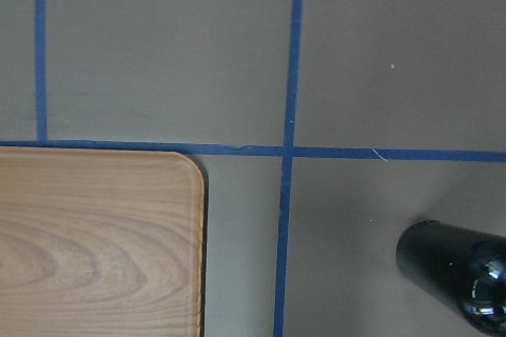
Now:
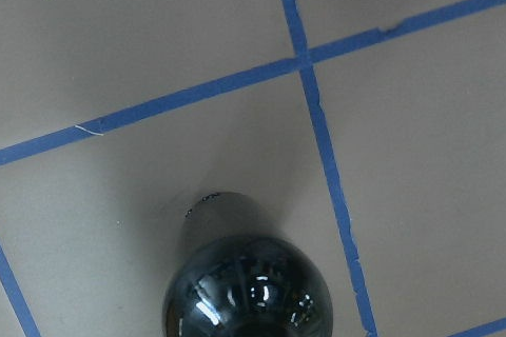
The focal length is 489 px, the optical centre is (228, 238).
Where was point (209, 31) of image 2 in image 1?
[479, 120]
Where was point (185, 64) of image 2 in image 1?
[455, 135]
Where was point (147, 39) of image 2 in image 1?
[439, 112]
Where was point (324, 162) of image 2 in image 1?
out of view
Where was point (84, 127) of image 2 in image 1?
[377, 152]
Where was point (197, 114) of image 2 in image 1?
[450, 168]
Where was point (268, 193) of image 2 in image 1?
hidden
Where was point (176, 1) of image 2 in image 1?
[466, 95]
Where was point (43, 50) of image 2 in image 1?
[373, 96]
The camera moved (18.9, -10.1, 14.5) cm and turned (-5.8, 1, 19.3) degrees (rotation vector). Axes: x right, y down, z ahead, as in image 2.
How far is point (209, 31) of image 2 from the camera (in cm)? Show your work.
Match in image 1: (479, 120)
Lens distortion: small
Corrected for the turn = (479, 120) rotated by (5.8, -1, -19.3) degrees = (415, -10)
Parallax in x = 415 - 209 = 206 px
Pixels from centre = 415 - 228 = 187 px
Depth = (focal length · move right - pixels from centre · move ahead) / parallax = (489 · 18.9 - 187 · 14.5) / 206 = (9242.1 - 2711.5) / 206 = 6530.6 / 206 = 31.7 cm
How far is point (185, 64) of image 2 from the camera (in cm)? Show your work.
Match in image 1: (455, 135)
Lens distortion: small
Corrected for the turn = (455, 135) rotated by (5.8, -1, -19.3) degrees = (396, 13)
Parallax in x = 396 - 185 = 211 px
Pixels from centre = 396 - 228 = 168 px
Depth = (focal length · move right - pixels from centre · move ahead) / parallax = (489 · 18.9 - 168 · 14.5) / 211 = (9242.1 - 2436) / 211 = 6806.1 / 211 = 32.3 cm
